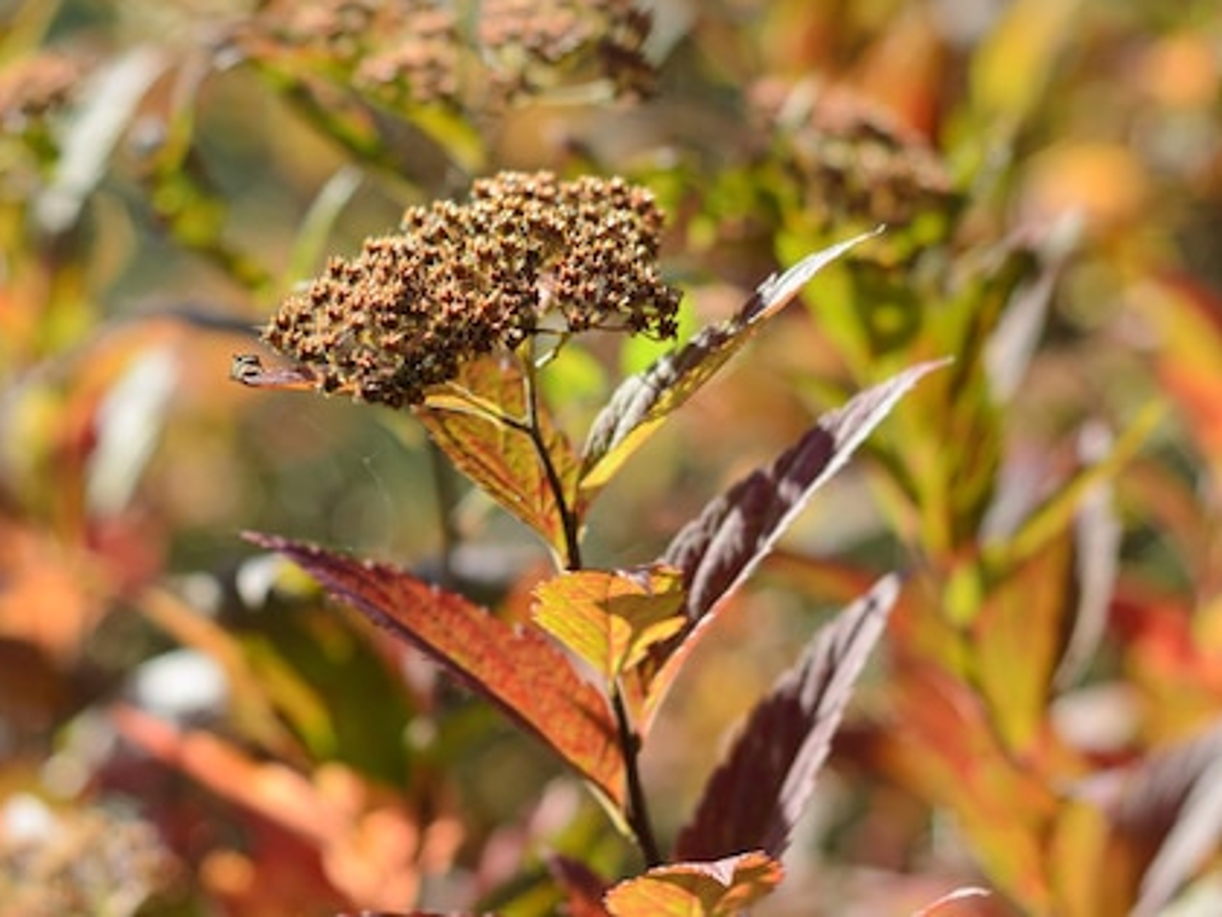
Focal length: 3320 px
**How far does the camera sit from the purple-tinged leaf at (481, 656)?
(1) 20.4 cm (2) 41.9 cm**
2

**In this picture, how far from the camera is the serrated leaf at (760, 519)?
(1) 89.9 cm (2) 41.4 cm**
2

